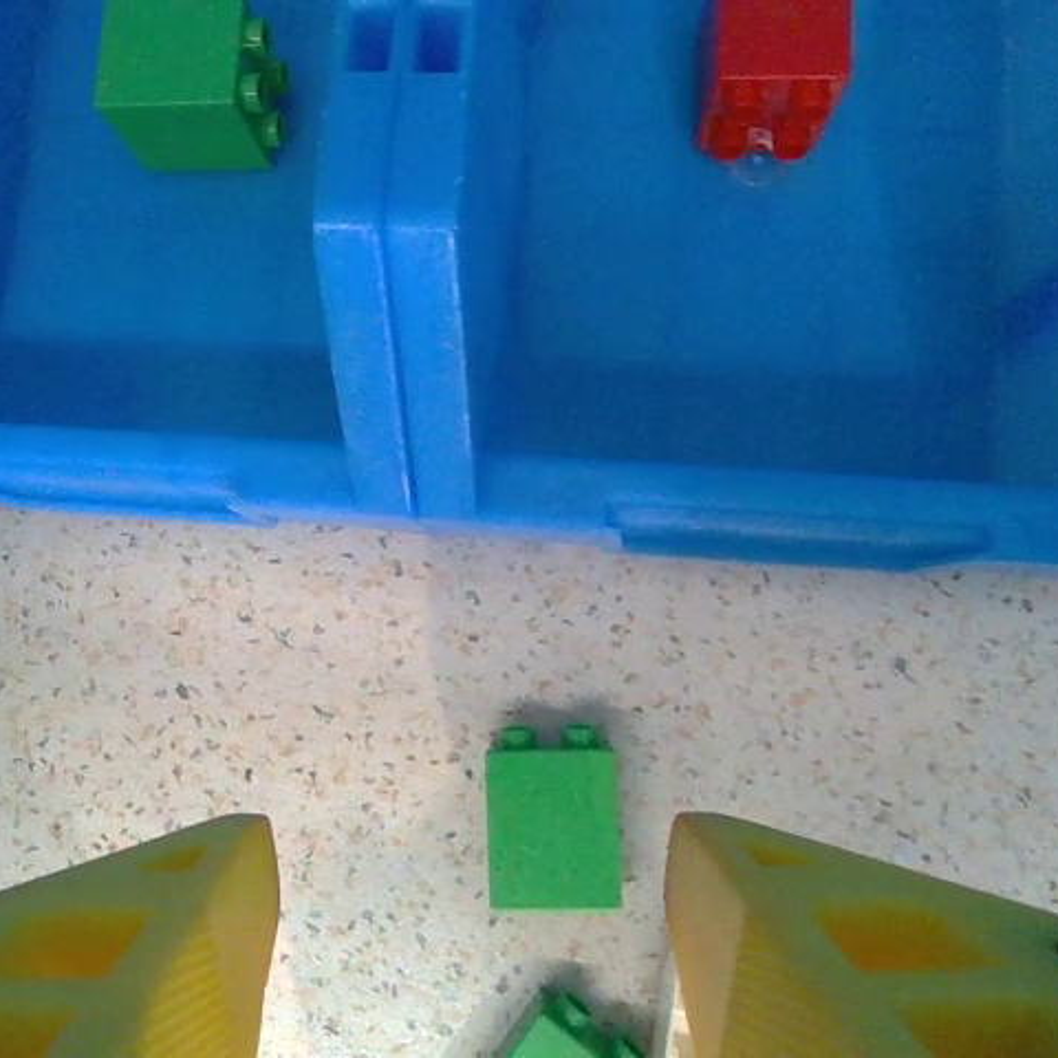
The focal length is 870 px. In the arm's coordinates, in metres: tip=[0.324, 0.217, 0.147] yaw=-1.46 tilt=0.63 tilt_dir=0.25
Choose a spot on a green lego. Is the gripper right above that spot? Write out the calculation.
Green lego: at (556, 818)
Going straight down, the gripper lands at: (519, 762)
Error right in the picture ≈ 0.009 m
Error up in the picture ≈ -0.014 m
Picture right, in the arm's axes = (cos(yaw), sin(yaw)) = (cos(-1.46), sin(-1.46)) = (0.111, -0.994)
Picture up, in the arm's axes = (-sin(yaw), cos(yaw)) = (0.994, 0.111)
Move = error right * picture right + error up * picture up = 0.009 * (0.111, -0.994) + (-0.014) * (0.994, 0.111) = (-0.013, -0.010) m
New position = tip + move = (0.324, 0.217) + (-0.013, -0.010) = (0.311, 0.207) m
Length of the move = sqrt((-0.013)^2 + (-0.010)^2) = 0.016 m
Lined up (within 0.02 m)? 0.016 < 0.02, so yes
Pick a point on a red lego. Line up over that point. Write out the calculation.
Red lego: at (774, 78)
Going straight down, the gripper lands at: (519, 762)
Error right in the picture ≈ 0.064 m
Error up in the picture ≈ 0.159 m
Picture right, in the arm's axes = (cos(yaw), sin(yaw)) = (cos(-1.46), sin(-1.46)) = (0.111, -0.994)
Picture up, in the arm's axes = (-sin(yaw), cos(yaw)) = (0.994, 0.111)
Move = error right * picture right + error up * picture up = 0.064 * (0.111, -0.994) + 0.159 * (0.994, 0.111) = (0.165, -0.046) m
New position = tip + move = (0.324, 0.217) + (0.165, -0.046) = (0.489, 0.171) m
Length of the move = sqrt(0.165^2 + (-0.046)^2) = 0.171 m
Lined up before moving (within 0.02 m)? 0.171 >= 0.02, so no
